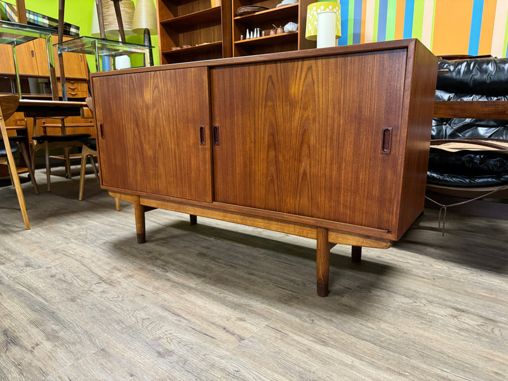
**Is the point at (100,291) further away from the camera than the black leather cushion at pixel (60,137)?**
No

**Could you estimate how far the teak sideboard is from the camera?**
~180 cm

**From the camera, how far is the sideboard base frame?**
~190 cm

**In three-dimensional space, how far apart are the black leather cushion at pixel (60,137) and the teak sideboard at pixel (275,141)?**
~266 cm

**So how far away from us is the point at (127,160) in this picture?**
~231 cm

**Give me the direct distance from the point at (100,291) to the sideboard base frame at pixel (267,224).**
~77 cm

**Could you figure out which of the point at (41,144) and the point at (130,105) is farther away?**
The point at (41,144)

